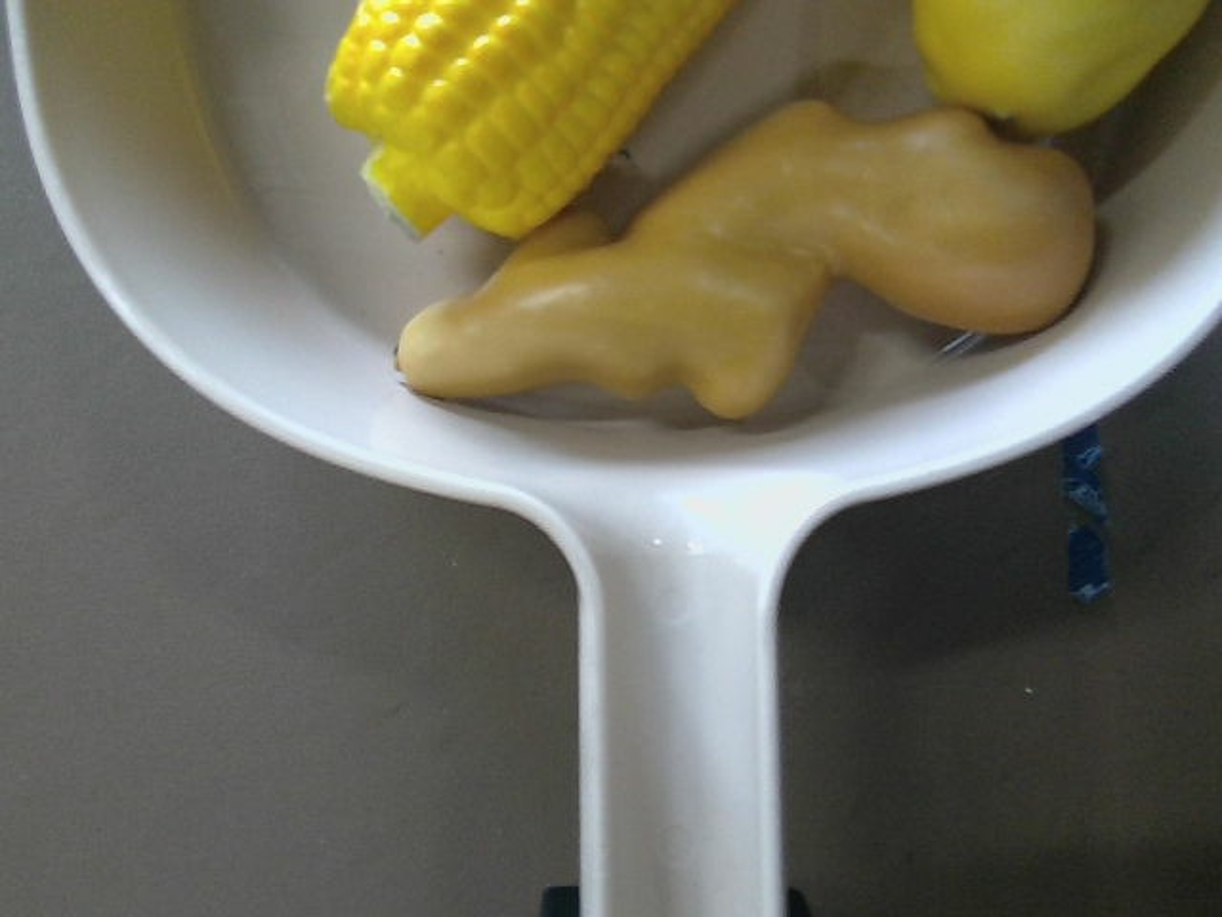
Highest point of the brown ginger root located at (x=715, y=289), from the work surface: 6.9cm.
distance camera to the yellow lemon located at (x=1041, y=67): 15.0cm.
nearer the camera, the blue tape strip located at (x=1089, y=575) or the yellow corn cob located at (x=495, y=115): The yellow corn cob.
